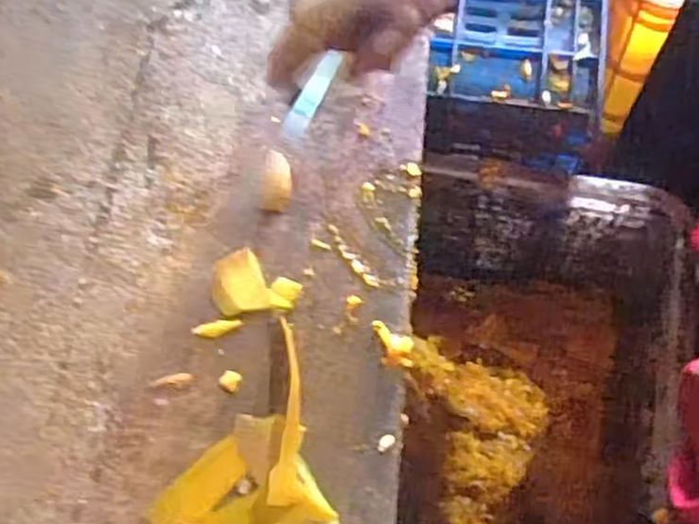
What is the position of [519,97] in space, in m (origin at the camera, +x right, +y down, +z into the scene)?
(0.139, -0.130, 0.586)

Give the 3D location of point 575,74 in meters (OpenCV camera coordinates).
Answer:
(0.184, -0.149, 0.587)

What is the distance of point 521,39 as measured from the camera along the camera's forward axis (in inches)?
23.89

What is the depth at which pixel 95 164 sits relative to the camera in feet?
1.674

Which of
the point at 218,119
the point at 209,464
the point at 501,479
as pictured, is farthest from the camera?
the point at 501,479

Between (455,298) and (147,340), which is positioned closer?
(147,340)

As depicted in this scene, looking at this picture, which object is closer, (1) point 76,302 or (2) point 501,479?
(1) point 76,302

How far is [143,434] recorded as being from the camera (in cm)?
43.7

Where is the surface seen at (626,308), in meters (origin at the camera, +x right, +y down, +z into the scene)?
(0.276, 0.047, 0.694)

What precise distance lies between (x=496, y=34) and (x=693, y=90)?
186mm

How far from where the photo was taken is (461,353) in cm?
75.6

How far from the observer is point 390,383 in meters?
0.441

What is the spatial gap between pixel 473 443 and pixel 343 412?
12.60 inches

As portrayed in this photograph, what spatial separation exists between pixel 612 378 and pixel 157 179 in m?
0.480

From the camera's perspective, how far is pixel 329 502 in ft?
1.358

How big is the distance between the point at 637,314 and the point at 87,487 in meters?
0.489

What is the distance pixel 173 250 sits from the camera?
48.5 centimetres

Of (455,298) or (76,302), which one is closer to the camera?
(76,302)

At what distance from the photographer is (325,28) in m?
0.409

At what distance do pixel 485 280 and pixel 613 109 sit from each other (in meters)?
0.249

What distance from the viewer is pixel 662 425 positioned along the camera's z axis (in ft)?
1.802

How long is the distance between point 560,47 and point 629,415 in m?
0.333

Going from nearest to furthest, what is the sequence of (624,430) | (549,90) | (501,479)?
(549,90), (624,430), (501,479)
